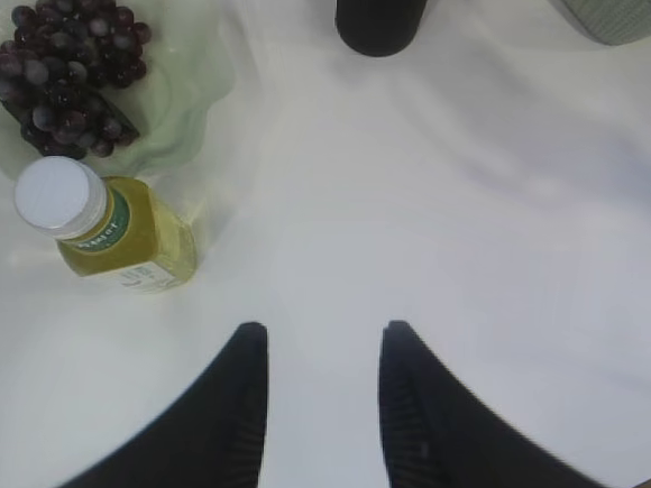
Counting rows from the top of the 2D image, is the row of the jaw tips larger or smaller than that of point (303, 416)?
Smaller
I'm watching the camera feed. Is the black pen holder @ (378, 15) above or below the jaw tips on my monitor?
Above
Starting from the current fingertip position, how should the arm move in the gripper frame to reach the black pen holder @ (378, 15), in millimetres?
49 mm right, 62 mm up, 381 mm forward
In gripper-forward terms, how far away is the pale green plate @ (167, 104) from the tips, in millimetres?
About 406 mm
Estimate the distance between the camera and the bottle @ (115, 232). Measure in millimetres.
About 319 mm
